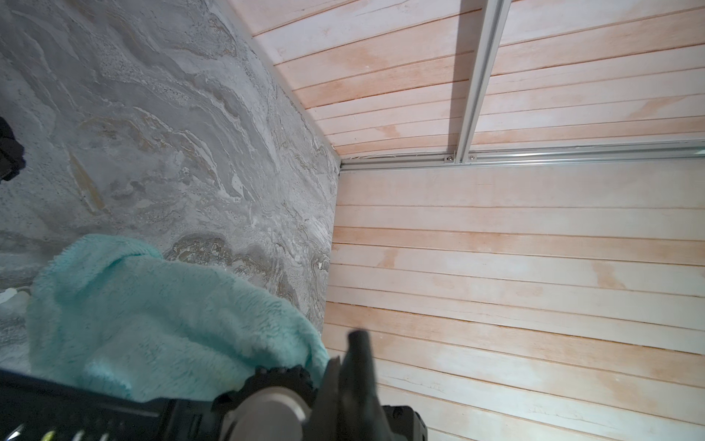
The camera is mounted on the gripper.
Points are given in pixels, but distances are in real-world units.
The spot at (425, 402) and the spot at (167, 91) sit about 83cm from each other.
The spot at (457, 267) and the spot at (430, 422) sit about 40cm from each other.
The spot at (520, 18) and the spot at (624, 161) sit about 53cm from each other.
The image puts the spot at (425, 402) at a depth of 68cm.
